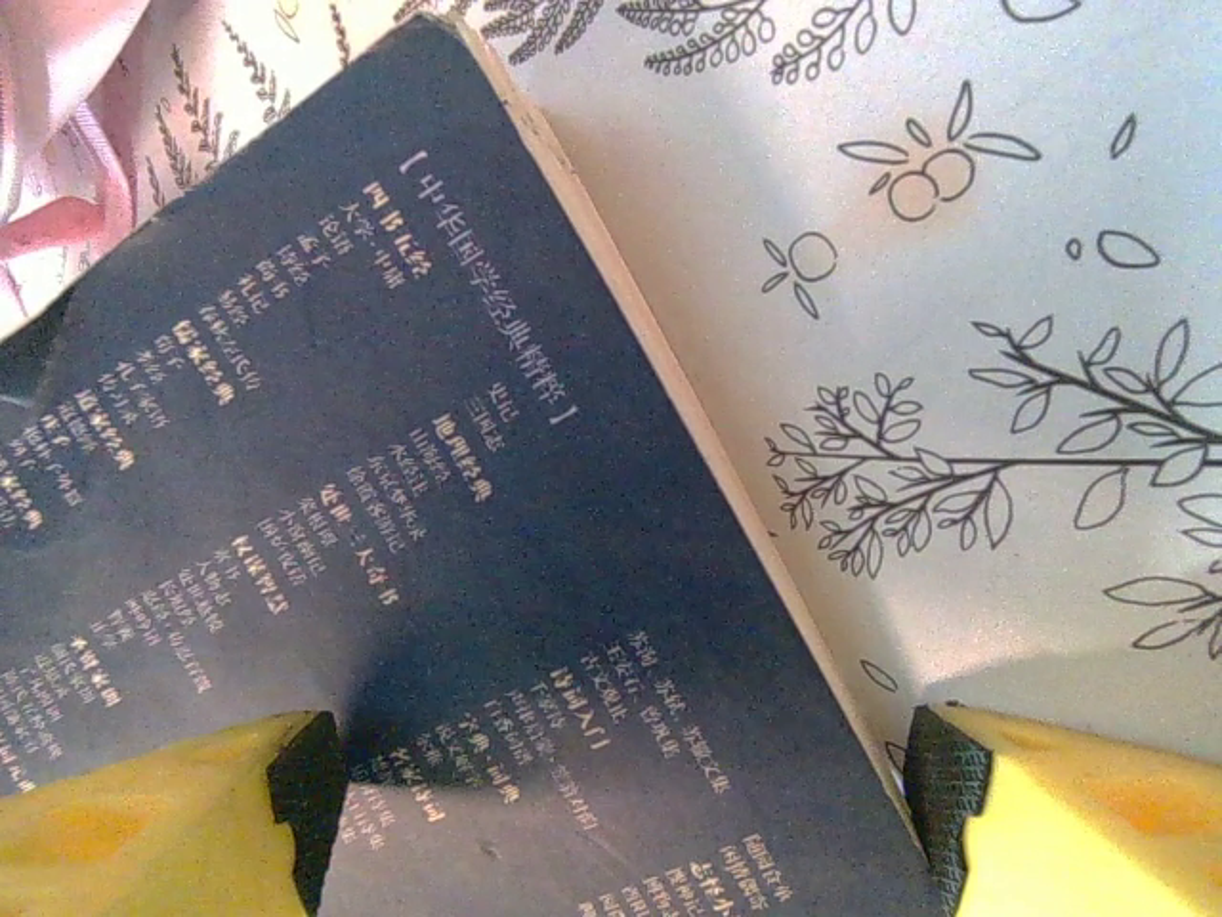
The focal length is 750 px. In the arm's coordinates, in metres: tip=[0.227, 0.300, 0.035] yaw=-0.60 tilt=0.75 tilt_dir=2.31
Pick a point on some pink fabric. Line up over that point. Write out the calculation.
Pink fabric: at (62, 46)
Where the gripper would land: (626, 742)
Offset right in the image ~ -0.128 m
Offset up in the image ~ 0.097 m
Image right, in the arm's axes = (cos(yaw), sin(yaw)) = (cos(-0.60), sin(-0.60)) = (0.825, -0.565)
Image up, in the arm's axes = (-sin(yaw), cos(yaw)) = (0.565, 0.825)
Move = offset right * image right + offset up * image up = -0.128 * (0.825, -0.565) + 0.097 * (0.565, 0.825) = (-0.051, 0.152) m
Target = tip + move = (0.227, 0.300) + (-0.051, 0.152) = (0.176, 0.452) m
Length of the move = sqrt((-0.051)**2 + 0.152**2) = 0.160 m
Already lined up (within 0.02 m)? 0.160 >= 0.02, so no
